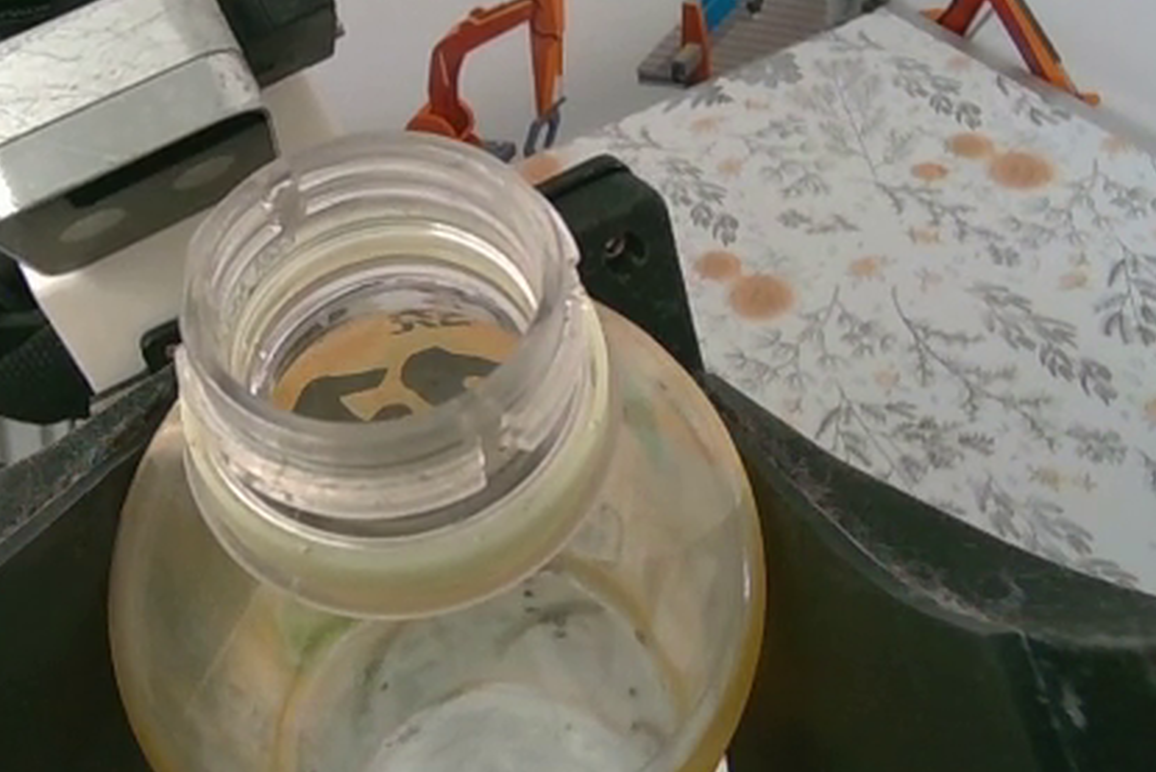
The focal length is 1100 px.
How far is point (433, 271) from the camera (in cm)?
10.4
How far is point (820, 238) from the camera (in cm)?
71.3
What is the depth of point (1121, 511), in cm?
52.4
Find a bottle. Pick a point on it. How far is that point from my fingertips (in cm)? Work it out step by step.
Where the fingertips would meet: at (443, 390), depth ≈ 14.9 cm
Bottle: at (435, 567), depth ≈ 8.6 cm
Forward = object depth − fingertip depth = 8.6 − 14.9 = -6.3 cm
Right of the fingertips ≈ 0.0 cm
Down from the fingertips ≈ 0.6 cm
Distance = √(forward² + right² + down²) = √((-6.3)² + 0.0² + 0.6²) = 6.3 cm
